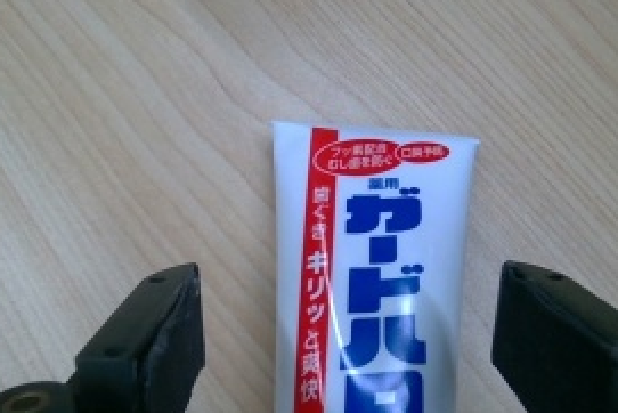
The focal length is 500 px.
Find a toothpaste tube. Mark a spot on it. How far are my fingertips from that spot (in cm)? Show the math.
Where the fingertips would meet: pixel (346, 288), depth ≈ 11.2 cm
Toothpaste tube: pixel (372, 183), depth ≈ 12.4 cm
Forward = object depth − fingertip depth = 12.4 − 11.2 = 1.2 cm
Right of the fingertips ≈ 0.8 cm
Down from the fingertips ≈ -2.6 cm
Distance = √(forward² + right² + down²) = √(1.2² + 0.8² + (-2.6)²) = 3.0 cm
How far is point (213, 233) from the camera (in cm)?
14.8
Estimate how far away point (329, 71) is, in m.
0.162
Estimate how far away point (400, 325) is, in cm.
11.6
